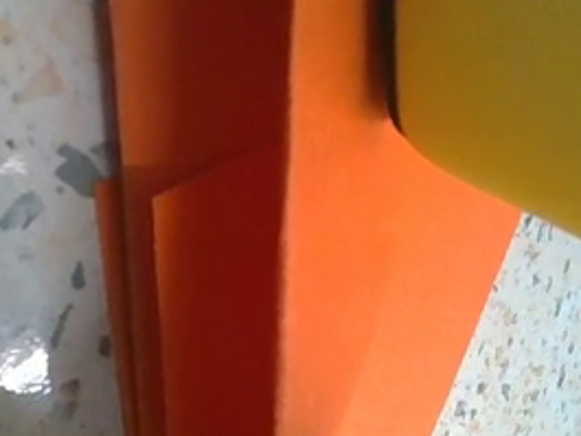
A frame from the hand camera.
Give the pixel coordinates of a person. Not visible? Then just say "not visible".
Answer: not visible
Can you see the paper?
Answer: Yes.
